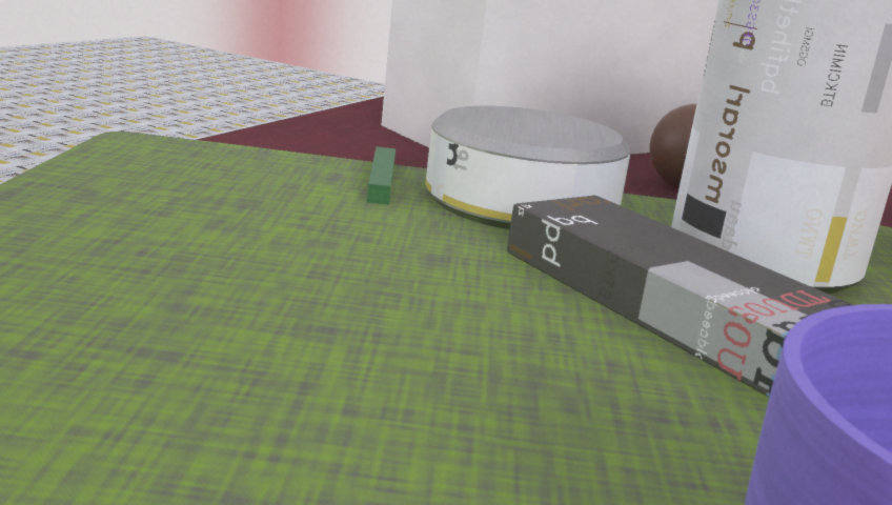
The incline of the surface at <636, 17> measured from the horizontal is 90°.
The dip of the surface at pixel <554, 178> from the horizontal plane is 90°.
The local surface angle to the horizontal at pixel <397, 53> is 90°.
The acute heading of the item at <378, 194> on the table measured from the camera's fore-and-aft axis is 4°.
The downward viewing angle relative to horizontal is 20°.
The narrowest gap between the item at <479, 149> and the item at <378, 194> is 15 mm.
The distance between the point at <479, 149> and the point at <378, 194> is 48 mm.
